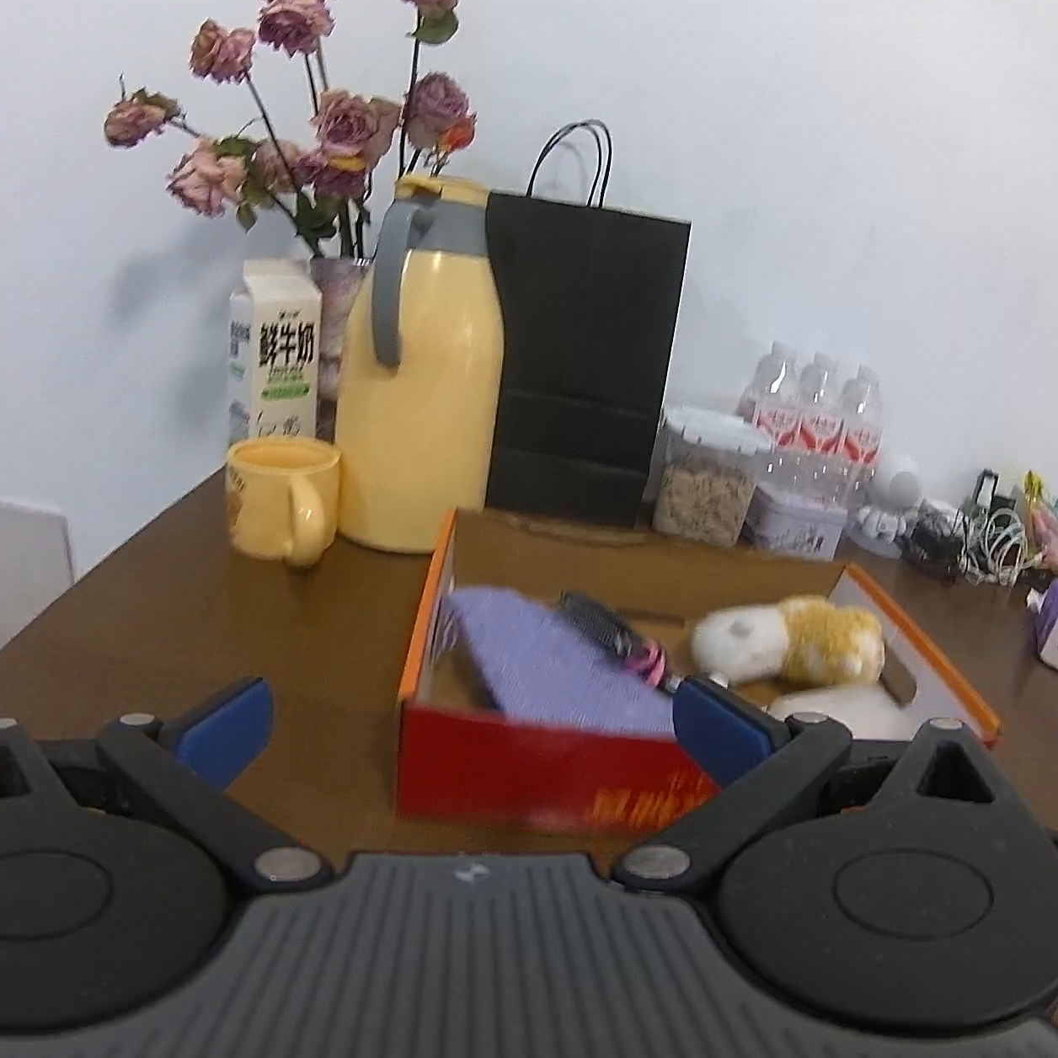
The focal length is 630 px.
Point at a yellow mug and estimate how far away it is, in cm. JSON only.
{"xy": [279, 482], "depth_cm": 46.3}
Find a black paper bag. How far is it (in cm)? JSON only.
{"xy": [588, 280], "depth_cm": 58.4}
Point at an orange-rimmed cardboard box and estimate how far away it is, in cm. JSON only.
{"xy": [471, 763], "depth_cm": 25.2}
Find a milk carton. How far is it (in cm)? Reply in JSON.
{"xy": [275, 311], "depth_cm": 54.4}
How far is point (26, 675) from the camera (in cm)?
30.9
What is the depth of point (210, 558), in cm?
48.2
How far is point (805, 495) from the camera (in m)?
0.661
